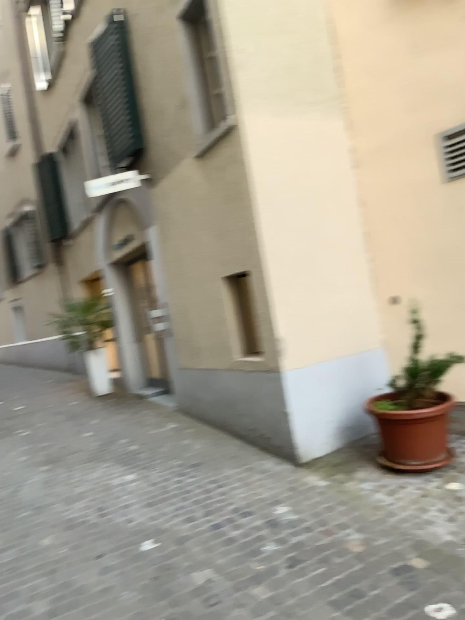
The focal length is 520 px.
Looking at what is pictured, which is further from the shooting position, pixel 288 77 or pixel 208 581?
pixel 288 77

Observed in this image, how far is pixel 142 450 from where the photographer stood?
15.6 feet

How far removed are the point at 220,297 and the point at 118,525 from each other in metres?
2.11

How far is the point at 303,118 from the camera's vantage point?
4.31 meters

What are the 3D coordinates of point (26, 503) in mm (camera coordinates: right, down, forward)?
(-1530, 1447, 3859)

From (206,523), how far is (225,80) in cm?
322

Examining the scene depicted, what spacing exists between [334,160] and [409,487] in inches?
105

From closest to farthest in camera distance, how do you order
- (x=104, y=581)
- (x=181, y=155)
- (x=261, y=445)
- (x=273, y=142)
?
(x=104, y=581) < (x=273, y=142) < (x=261, y=445) < (x=181, y=155)

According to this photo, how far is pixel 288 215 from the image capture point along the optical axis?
414cm

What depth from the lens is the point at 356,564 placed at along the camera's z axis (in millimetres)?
2580

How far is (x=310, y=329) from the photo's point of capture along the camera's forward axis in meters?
4.14

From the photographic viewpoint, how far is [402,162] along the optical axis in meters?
4.08

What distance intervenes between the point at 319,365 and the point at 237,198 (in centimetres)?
148

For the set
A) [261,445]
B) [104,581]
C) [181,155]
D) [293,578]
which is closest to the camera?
[293,578]

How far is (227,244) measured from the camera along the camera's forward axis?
4391mm

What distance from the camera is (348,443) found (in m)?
4.21

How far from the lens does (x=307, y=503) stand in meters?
3.27

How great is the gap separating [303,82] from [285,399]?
2.60 m

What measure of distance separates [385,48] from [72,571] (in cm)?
422

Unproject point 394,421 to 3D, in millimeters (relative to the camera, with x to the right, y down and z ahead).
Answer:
(1051, 737, 3395)

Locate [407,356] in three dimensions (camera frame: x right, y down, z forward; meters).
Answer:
(1.41, 0.39, 4.25)

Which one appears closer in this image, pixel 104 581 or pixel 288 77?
pixel 104 581

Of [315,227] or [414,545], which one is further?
[315,227]
